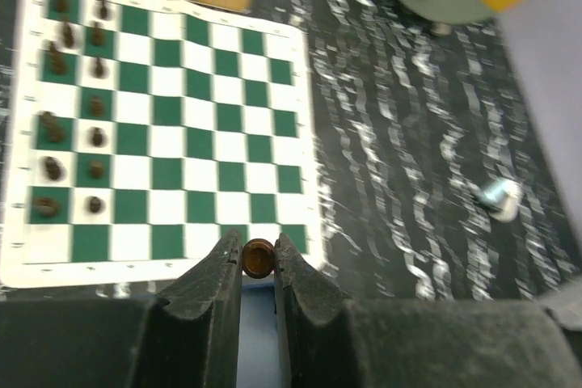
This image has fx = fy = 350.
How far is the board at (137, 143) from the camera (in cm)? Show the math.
Actual span ≈ 33.7 cm
Edges: (6, 143), (313, 143)
Span in pixels = 313 - 6 = 307 px
Distance from the camera = focal length × actual span / span in pixels = 350 × 33.7 / 307 = 38.4 cm
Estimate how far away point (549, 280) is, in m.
0.57
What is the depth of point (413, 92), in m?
0.55
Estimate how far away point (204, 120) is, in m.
0.41
